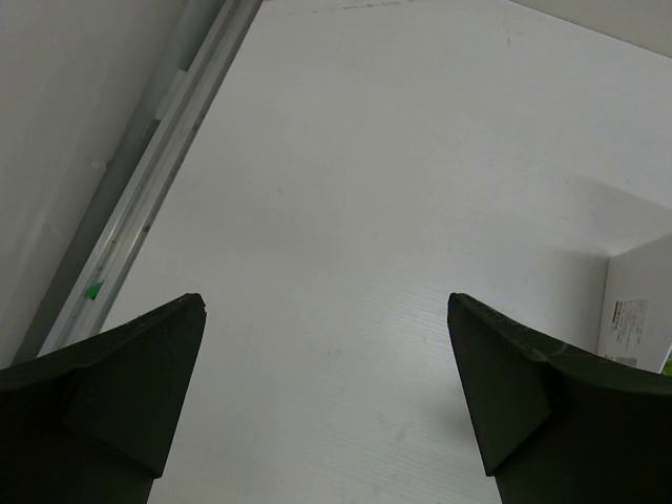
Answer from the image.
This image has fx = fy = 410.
The spot at column 475, row 139 is at a depth of 46 centimetres.
Between the spot at column 630, row 181 and the spot at column 275, row 340, the one lying at greater depth is the spot at column 630, row 181.
The extra depth of the spot at column 432, row 82 over the spot at column 299, row 295 is 8 centimetres.
The z-distance from the camera to the spot at column 103, row 422 is 9 centimetres.
